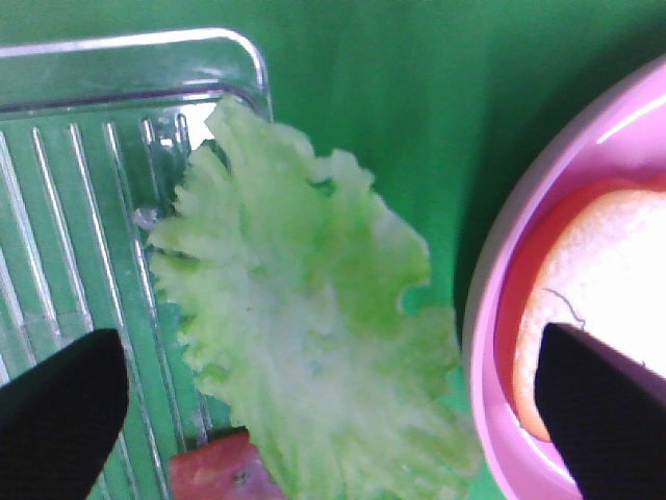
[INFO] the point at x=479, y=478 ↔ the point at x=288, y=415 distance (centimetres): 12.1
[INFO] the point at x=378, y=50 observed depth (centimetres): 16.0
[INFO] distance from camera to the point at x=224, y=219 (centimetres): 15.4
